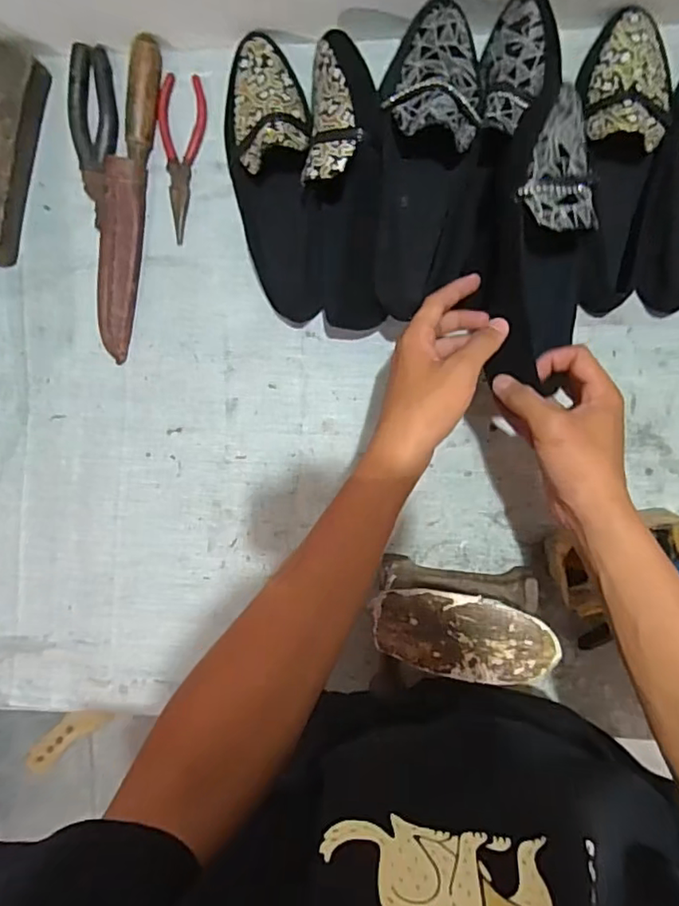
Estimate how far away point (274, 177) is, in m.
0.510
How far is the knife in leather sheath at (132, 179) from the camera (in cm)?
57.3
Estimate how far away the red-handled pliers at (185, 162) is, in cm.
57.3
